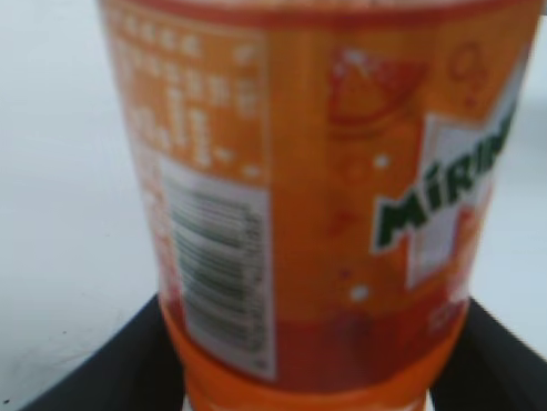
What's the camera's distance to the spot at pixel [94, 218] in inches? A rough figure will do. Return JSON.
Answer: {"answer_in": 11}
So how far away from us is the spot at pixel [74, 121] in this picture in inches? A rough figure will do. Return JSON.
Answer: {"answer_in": 14}
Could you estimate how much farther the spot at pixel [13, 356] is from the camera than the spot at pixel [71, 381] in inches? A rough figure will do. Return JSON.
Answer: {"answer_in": 5}
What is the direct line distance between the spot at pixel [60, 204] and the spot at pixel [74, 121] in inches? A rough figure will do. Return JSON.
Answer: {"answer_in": 4}
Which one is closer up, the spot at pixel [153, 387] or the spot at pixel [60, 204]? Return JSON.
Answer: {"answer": "spot at pixel [153, 387]"}
